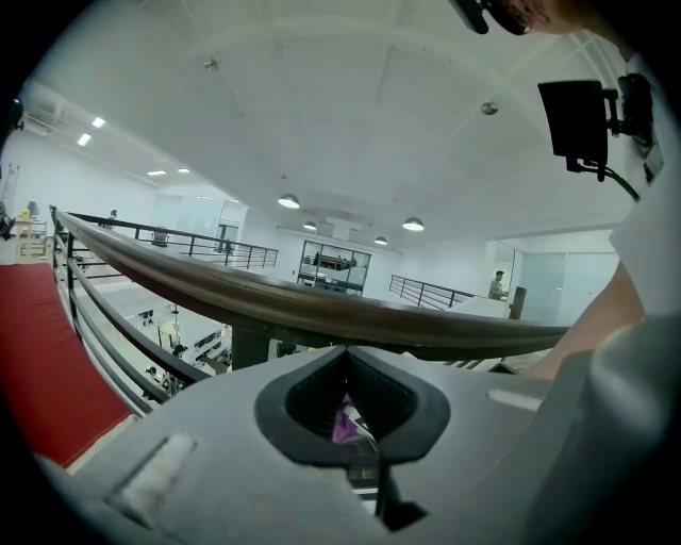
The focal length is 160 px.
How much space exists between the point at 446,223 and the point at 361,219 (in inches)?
143.25

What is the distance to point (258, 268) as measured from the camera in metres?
5.70

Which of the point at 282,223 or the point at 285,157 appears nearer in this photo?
the point at 285,157

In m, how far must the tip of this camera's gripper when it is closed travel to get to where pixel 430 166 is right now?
4.05

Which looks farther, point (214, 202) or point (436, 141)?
point (214, 202)

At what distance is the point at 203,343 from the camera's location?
10.584 ft

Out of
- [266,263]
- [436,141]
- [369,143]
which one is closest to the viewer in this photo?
[436,141]

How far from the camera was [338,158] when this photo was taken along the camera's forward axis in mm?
3372

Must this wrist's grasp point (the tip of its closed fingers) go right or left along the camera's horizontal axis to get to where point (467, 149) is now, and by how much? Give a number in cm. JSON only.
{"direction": "right", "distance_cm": 226.4}

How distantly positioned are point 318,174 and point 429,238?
152.75 inches

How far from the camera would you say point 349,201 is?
543.0 cm

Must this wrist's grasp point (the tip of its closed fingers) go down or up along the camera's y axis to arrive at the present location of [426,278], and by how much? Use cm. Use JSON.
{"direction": "down", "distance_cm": 29.9}

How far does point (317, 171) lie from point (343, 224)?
220.4cm

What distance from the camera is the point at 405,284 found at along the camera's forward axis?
615.8 centimetres

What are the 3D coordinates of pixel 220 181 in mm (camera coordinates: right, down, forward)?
(-2620, -1868, 2720)

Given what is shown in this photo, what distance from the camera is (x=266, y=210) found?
528.9 centimetres

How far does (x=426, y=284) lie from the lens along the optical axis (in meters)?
4.65

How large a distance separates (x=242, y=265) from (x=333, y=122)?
474.4cm

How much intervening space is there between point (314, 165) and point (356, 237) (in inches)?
163.28

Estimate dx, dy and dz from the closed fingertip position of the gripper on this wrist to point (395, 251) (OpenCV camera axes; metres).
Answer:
(2.568, -0.853, 7.484)

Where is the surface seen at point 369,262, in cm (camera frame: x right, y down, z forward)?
(135.0, -28.3, 786.4)

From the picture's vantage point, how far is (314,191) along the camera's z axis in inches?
200.89

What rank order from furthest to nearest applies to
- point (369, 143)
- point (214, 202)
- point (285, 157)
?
point (214, 202), point (285, 157), point (369, 143)

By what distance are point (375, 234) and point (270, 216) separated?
4.62 meters

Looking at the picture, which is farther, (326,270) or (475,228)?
(326,270)

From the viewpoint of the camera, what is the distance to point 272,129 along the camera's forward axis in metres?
2.57

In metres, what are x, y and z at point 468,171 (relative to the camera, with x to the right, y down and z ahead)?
(2.672, -2.040, 2.573)
